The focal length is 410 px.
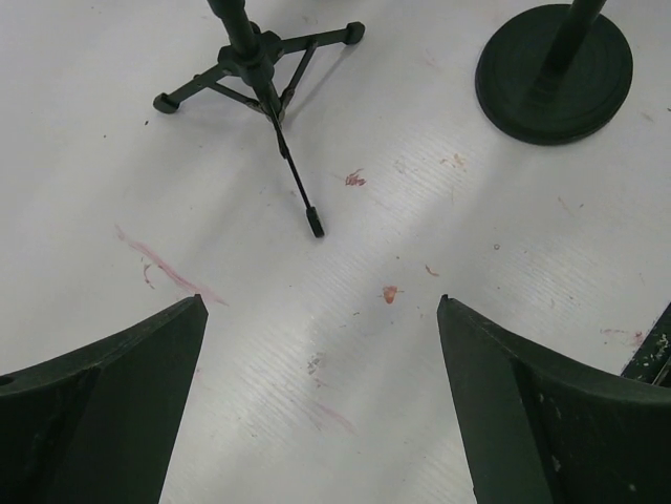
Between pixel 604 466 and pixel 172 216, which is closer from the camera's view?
pixel 604 466

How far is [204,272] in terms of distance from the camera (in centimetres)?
31.7

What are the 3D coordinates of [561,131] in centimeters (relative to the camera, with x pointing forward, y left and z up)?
(30.7, -16.8, 9.4)

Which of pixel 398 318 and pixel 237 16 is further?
pixel 398 318

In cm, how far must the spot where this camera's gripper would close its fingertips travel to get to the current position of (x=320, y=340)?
15.7

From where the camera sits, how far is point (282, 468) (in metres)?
0.285

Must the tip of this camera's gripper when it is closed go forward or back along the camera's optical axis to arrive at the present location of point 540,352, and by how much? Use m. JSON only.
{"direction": "back", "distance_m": 0.055}

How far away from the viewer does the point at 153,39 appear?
0.361m

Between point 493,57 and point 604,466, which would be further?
point 493,57

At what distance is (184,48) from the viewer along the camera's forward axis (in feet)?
1.170

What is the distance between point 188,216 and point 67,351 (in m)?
0.138

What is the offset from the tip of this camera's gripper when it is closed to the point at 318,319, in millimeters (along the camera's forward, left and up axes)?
(154, 8, -27)

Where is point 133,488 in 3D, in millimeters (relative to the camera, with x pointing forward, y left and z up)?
(98, 49, -56)

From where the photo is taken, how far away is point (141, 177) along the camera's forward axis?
1.104ft

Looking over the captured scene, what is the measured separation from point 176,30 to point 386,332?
1.041 ft

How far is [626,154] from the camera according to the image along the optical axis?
0.308 m

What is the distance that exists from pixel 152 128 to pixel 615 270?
0.379m

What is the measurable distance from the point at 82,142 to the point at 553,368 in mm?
391

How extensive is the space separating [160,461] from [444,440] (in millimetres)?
218

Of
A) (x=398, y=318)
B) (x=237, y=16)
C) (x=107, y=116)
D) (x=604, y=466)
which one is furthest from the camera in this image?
(x=107, y=116)

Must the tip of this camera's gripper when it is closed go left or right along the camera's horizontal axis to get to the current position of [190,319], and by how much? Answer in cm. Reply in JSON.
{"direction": "left", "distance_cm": 4.2}

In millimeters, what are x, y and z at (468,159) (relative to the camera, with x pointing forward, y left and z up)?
(317, -101, 76)

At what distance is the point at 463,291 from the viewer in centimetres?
29.8

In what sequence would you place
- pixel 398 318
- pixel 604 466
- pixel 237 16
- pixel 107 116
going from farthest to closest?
1. pixel 107 116
2. pixel 398 318
3. pixel 237 16
4. pixel 604 466

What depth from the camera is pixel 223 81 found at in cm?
34.7

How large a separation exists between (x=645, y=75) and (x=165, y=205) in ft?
1.291

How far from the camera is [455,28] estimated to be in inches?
13.36
